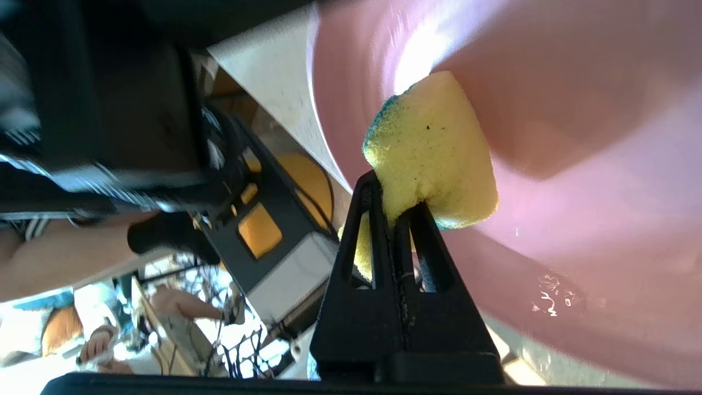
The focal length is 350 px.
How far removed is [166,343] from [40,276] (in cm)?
80.6

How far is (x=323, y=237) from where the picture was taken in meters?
0.408

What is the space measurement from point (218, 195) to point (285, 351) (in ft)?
0.673

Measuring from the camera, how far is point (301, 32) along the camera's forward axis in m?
0.341

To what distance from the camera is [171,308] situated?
1642 mm

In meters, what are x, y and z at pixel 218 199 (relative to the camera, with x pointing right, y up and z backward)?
(-0.165, 0.000, -0.434)

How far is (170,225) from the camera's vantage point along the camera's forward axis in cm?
81.3

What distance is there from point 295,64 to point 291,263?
22.3 centimetres

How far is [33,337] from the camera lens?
2.272 metres

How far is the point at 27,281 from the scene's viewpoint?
2.454 feet

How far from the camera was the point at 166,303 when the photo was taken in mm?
1646

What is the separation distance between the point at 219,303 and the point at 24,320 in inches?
57.60

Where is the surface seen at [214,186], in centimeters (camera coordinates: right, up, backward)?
(-16.6, 1.6, -42.1)

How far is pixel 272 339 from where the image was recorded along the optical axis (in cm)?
43.0

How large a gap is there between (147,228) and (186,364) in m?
0.853

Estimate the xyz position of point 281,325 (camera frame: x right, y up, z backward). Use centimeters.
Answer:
(-8.7, -15.1, -42.5)

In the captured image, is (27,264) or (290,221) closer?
(290,221)

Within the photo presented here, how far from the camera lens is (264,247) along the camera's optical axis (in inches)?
17.21

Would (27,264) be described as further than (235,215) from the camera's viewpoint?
Yes

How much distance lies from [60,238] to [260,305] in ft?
2.195
